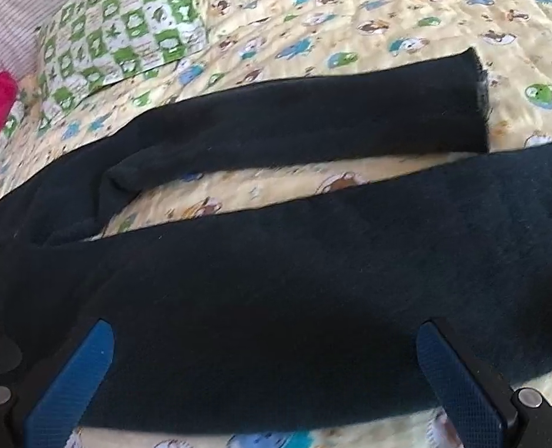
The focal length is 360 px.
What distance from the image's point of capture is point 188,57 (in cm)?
42.5

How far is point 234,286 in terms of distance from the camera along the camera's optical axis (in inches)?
6.56

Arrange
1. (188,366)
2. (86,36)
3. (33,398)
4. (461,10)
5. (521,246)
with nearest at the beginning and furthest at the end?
1. (33,398)
2. (521,246)
3. (188,366)
4. (461,10)
5. (86,36)

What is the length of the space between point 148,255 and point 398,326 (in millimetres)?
147

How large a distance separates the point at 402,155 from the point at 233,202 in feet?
0.34

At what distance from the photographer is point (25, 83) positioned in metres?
0.60

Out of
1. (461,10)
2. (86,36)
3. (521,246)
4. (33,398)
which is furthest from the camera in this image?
(86,36)

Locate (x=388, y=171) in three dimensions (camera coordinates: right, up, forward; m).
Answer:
(0.061, 0.028, 0.190)

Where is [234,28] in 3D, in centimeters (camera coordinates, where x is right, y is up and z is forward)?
(-5.2, 24.9, 41.2)

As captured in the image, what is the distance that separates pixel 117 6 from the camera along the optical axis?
16.40 inches

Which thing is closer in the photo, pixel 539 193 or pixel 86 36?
pixel 539 193

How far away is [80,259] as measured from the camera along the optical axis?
0.769 ft

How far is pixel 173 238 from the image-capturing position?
20.5cm

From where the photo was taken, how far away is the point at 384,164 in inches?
7.59

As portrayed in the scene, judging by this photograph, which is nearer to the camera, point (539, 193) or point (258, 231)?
point (539, 193)

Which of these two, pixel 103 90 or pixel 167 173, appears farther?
pixel 103 90

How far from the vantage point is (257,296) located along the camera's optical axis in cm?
15.8

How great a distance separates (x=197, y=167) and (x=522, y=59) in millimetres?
249

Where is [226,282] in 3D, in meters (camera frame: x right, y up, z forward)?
(-0.024, -0.028, 0.170)

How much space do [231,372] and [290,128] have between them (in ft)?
0.47

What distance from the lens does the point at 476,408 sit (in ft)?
0.23

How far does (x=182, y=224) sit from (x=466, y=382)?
17.4cm

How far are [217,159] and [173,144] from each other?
0.06m
